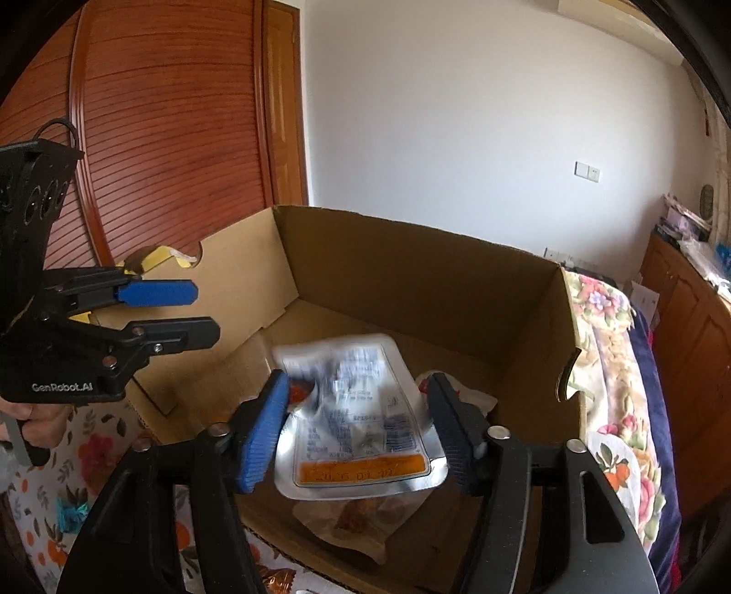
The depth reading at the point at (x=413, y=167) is one hundred sixty-five centimetres.
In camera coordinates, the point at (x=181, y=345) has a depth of twelve centimetres.
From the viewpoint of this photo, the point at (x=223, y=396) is twenty-three centimetres away.
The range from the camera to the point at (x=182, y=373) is twenty-three centimetres.
